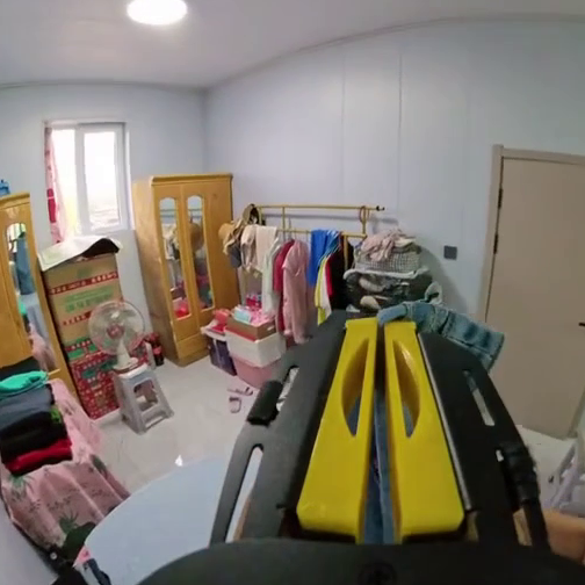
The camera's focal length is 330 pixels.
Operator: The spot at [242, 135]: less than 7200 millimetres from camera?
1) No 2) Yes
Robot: 2) Yes
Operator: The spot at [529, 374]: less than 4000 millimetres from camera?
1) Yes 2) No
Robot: 1) Yes
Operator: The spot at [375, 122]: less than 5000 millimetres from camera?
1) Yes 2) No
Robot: 1) Yes
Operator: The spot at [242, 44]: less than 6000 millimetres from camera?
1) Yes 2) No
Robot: 1) Yes
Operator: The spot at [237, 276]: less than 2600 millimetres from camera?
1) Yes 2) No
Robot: 2) No
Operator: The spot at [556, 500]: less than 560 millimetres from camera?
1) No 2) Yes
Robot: 1) No
